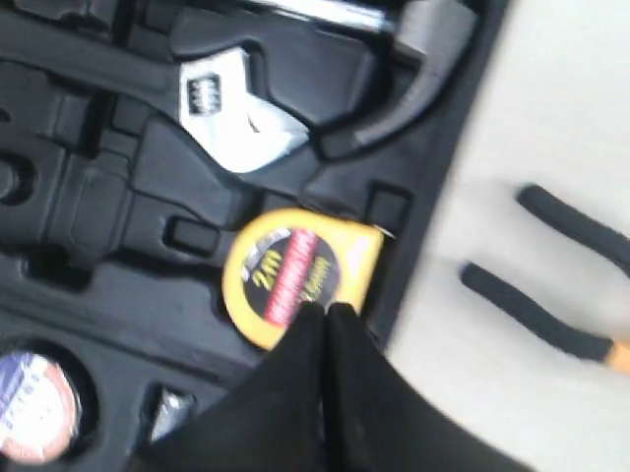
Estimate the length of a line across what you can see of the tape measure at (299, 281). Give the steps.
Physical size ≈ 5.7 cm
Opposite edges: (228, 258), (362, 302)
Size in the image = √((362 − 228)² + (302 − 258)²) = 141 px
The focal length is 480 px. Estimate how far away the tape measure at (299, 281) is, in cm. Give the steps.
Depth = focal length × physical size / size in the image = 480 × 5.7 / 141 = 19.4 cm
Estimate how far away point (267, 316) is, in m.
0.194
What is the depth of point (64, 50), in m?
0.209
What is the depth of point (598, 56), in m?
0.207
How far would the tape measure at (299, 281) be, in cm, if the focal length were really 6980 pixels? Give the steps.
Depth = focal length × physical size / size in the image = 6980 × 5.7 / 141 = 282.2 cm
